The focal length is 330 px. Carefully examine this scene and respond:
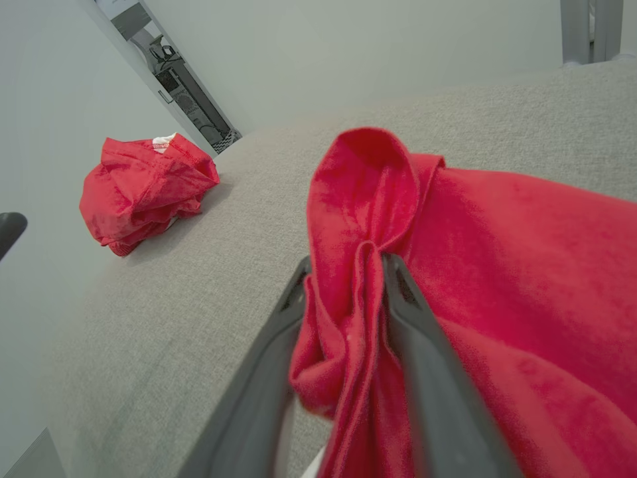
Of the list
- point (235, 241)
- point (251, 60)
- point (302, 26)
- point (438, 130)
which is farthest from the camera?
point (251, 60)

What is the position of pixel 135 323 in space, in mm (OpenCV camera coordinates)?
(-171, 79, 314)

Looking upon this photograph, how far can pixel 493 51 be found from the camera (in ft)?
1.761

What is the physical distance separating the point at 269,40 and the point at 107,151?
1.879 ft

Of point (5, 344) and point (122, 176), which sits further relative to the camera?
point (5, 344)

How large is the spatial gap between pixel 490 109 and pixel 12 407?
1.088 metres

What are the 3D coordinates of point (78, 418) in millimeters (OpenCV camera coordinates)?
(-202, 152, 280)

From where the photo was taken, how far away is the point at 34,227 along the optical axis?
718 mm

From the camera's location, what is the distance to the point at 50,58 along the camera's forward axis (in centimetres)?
67.6

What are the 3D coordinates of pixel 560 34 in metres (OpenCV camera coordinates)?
(0.373, -0.315, 0.466)

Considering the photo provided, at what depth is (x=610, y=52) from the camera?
1.460ft

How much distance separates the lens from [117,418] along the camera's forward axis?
0.817ft

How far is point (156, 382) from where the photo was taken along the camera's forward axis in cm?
24.8

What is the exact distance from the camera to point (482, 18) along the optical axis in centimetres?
51.0

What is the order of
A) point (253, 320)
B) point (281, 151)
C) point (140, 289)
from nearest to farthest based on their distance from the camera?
point (253, 320) → point (140, 289) → point (281, 151)

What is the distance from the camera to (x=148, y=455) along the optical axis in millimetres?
211

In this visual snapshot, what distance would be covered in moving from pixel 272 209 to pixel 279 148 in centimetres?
14.6

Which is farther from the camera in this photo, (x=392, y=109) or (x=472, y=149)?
(x=392, y=109)

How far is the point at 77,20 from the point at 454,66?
78.6 cm

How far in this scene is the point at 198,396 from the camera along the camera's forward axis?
21.6 cm

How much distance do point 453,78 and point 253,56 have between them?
1.714 feet

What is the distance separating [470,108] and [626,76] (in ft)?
0.381
